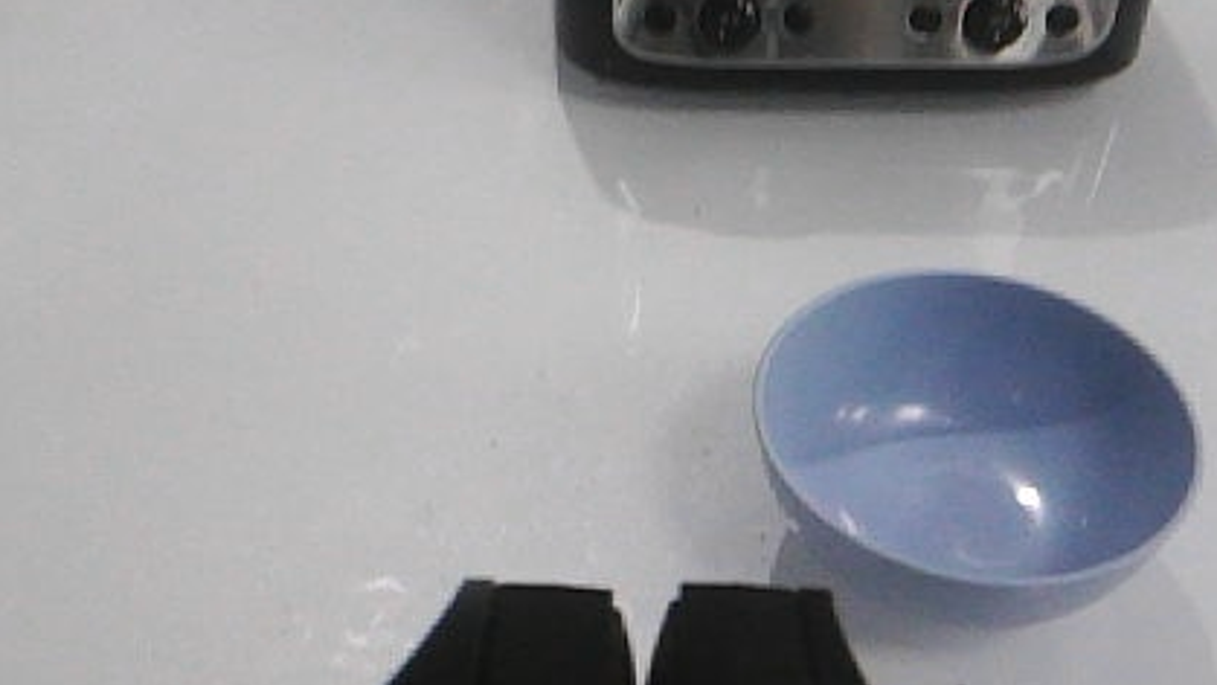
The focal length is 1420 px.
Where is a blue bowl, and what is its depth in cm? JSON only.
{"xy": [977, 445], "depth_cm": 49.3}
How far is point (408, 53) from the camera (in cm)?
68.3
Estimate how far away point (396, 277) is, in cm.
56.6
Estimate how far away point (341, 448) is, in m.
0.500
